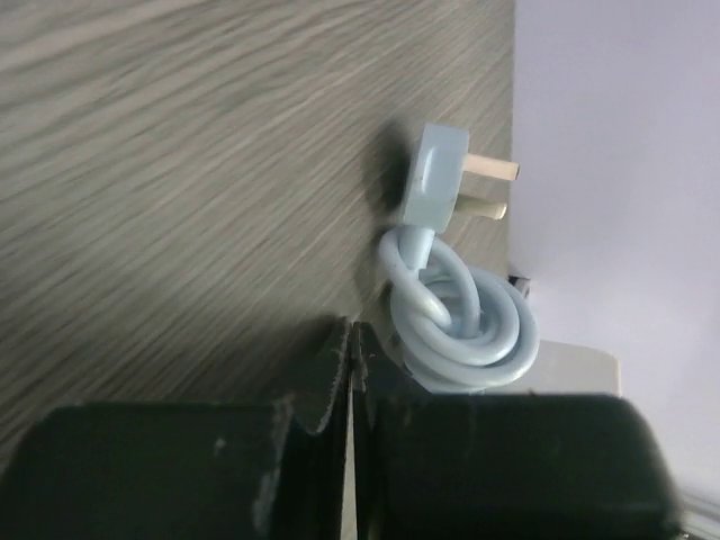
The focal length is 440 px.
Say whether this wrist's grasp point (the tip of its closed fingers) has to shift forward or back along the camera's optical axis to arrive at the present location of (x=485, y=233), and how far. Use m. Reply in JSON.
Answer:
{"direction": "forward", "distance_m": 0.132}

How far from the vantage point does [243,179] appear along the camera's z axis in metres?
0.101

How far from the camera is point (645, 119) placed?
30.2 centimetres

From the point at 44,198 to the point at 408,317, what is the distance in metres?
0.112

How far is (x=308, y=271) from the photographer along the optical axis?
5.06 inches

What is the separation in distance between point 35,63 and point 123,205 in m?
0.024

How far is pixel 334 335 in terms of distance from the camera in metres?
0.124

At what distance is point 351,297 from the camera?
0.153m

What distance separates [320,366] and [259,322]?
0.024 metres

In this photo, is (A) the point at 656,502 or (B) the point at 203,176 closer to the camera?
(A) the point at 656,502

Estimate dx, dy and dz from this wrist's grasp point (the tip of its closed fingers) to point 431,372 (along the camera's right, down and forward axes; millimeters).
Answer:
(28, 17, 8)

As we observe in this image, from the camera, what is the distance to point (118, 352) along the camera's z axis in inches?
3.25

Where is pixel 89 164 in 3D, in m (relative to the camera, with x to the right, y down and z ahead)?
(-0.044, -0.018, 0.072)

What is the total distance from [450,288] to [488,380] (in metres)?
0.041

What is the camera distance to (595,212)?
36.3 cm

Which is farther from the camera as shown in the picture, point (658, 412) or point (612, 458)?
point (658, 412)

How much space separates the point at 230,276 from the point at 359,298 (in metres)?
0.063

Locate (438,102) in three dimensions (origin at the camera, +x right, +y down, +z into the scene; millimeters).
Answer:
(32, -70, 182)

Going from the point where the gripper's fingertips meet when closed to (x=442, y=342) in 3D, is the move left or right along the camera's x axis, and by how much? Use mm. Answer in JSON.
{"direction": "right", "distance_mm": 31}

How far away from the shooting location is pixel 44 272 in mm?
69

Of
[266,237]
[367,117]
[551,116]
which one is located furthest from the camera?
[551,116]

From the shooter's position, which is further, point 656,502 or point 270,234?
point 270,234

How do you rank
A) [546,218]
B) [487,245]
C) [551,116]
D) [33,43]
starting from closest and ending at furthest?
[33,43] < [487,245] < [551,116] < [546,218]

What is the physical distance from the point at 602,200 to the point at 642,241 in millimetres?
49

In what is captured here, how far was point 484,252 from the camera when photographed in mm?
287

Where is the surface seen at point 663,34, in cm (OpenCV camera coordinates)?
(18.5, -14.6, 26.7)

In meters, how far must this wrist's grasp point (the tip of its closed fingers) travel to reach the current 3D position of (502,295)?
0.064
